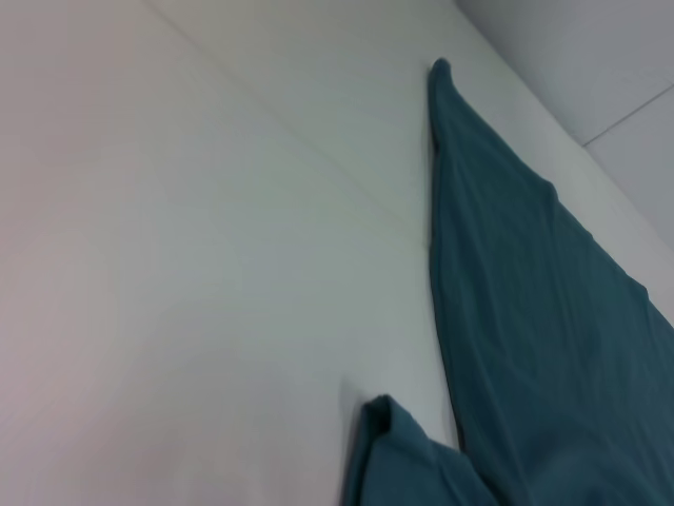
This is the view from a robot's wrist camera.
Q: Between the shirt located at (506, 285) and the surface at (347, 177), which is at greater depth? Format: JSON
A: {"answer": "shirt located at (506, 285)"}
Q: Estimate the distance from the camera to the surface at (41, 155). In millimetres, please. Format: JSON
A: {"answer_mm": 208}
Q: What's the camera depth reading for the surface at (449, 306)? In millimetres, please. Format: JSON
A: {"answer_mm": 359}
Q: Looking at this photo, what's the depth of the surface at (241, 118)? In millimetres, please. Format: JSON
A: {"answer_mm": 311}
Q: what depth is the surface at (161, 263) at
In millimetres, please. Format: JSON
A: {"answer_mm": 221}
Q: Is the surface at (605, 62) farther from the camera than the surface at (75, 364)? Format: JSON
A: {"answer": true}
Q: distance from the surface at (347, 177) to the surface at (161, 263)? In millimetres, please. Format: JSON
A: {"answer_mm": 161}
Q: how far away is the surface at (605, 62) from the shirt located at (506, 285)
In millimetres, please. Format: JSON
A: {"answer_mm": 577}
